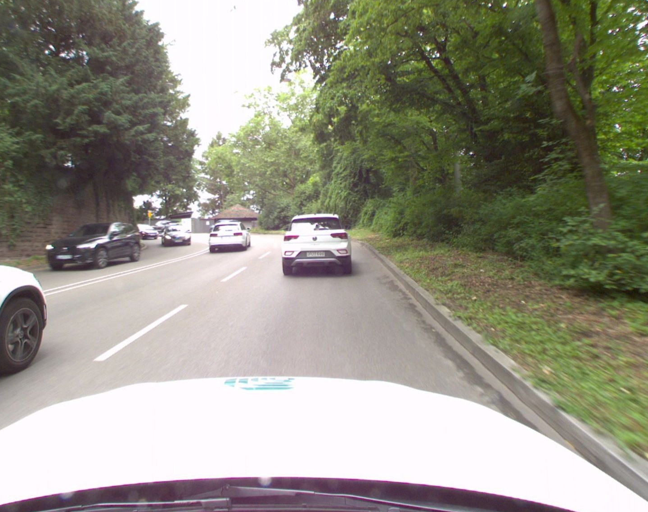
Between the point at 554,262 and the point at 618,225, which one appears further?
the point at 554,262

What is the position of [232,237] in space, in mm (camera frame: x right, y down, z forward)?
(-4331, -842, 19987)

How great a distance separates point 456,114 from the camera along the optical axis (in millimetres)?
15201

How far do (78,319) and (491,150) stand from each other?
37.0 ft

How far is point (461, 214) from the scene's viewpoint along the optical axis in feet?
47.0

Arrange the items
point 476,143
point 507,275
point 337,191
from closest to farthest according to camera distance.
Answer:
point 507,275 → point 476,143 → point 337,191

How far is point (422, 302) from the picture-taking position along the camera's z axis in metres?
7.60

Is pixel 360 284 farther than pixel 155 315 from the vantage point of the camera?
Yes

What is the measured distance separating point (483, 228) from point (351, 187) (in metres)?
18.9

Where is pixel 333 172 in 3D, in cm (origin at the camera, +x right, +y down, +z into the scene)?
(53, -583, 3068)

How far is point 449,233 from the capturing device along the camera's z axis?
50.6 feet

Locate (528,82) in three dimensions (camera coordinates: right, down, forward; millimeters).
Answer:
(3026, -2601, 6945)

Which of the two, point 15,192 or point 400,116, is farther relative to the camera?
point 400,116

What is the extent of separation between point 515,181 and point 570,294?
5.44m

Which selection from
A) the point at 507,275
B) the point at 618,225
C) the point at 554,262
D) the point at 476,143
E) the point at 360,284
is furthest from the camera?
the point at 476,143

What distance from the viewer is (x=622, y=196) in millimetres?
6475

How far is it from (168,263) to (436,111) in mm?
11704

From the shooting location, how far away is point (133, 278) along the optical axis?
11.1 meters

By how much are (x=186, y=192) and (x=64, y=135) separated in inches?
1523

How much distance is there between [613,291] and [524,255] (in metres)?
3.04

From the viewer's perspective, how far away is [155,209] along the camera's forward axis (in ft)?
208

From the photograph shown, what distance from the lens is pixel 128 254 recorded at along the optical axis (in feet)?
54.6

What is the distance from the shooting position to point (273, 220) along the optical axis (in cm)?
4206
